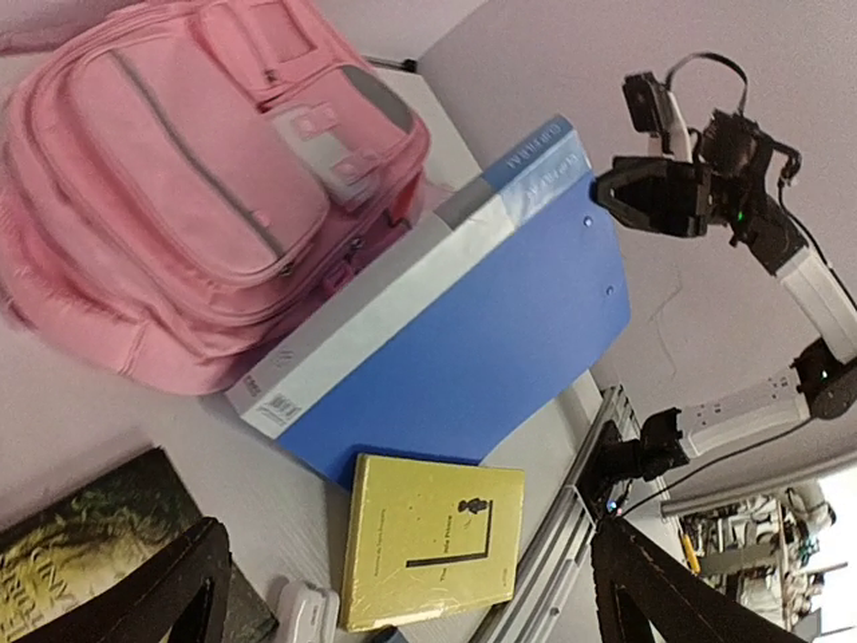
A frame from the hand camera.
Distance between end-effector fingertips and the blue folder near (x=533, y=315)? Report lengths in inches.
Roughly 11.7 inches.
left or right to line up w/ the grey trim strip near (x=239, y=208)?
I'd say left.
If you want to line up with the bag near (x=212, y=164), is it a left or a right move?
Hmm, left.
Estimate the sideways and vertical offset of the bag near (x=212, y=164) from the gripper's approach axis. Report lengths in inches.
Aligning the claw with the bag near (x=212, y=164) in the tool frame takes 5.9 inches to the left and 2.2 inches up.
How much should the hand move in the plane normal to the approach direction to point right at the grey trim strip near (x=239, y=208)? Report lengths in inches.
It's 5.0 inches to the left and 1.0 inches up.
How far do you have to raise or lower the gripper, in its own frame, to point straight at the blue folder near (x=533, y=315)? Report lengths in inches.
The gripper's vertical error to the blue folder near (x=533, y=315), expressed in its own frame, is 2.9 inches down.
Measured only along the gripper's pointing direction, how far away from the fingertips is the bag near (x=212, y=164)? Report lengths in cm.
25.2 centimetres more.
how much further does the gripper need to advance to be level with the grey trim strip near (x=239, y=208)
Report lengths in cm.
23.8 centimetres.
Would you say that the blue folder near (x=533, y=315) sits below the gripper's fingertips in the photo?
No.
